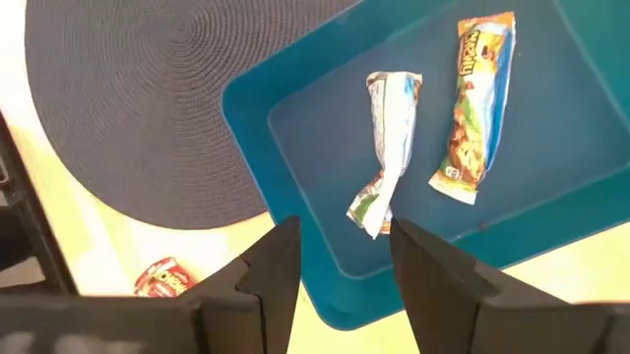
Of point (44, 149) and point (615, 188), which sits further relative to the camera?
point (44, 149)

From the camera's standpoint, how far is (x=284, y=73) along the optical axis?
23.9cm

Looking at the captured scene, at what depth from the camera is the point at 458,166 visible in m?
0.221

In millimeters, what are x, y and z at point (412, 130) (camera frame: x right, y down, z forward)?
(73, -33, 235)

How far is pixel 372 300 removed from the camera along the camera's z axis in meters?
0.218

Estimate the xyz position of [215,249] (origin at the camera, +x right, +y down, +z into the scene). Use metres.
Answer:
(-0.094, 0.071, 0.299)

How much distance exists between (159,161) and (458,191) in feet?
0.886

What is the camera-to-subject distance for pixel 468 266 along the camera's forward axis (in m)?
0.068

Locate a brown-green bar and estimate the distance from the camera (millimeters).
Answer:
(476, 103), 214 millimeters

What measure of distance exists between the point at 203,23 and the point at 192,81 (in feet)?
0.182

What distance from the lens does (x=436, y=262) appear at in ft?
0.231

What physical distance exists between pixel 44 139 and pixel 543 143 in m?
0.487

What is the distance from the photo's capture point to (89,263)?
1.111 feet

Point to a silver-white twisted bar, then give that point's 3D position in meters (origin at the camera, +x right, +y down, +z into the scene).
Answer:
[387,147], at (0.052, -0.019, 0.228)

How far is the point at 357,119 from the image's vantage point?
0.864ft

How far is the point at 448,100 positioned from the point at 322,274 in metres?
0.165

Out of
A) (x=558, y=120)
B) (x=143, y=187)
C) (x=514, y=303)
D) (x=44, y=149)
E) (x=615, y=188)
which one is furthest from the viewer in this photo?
(x=44, y=149)

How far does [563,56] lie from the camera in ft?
0.743

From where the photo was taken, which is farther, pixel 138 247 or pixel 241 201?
pixel 138 247
